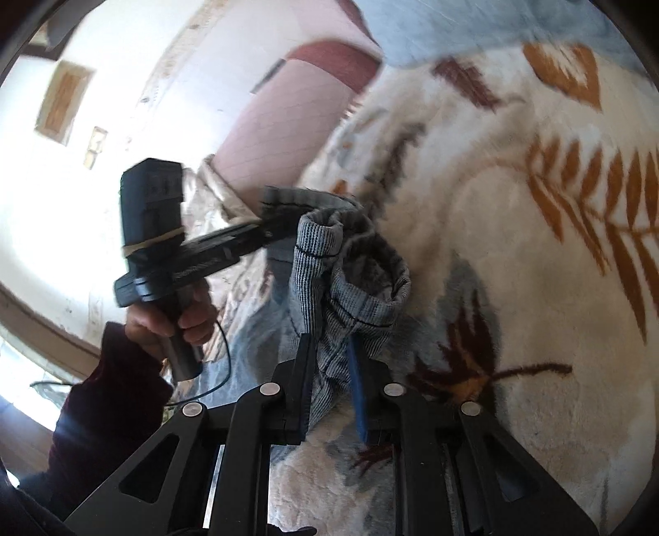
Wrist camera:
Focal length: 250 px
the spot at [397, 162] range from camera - 215 mm
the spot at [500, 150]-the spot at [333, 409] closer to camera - the spot at [500, 150]
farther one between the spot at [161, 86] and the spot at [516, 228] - the spot at [161, 86]
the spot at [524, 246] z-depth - 84 mm
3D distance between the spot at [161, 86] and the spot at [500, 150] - 933 mm
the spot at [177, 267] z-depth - 139 mm
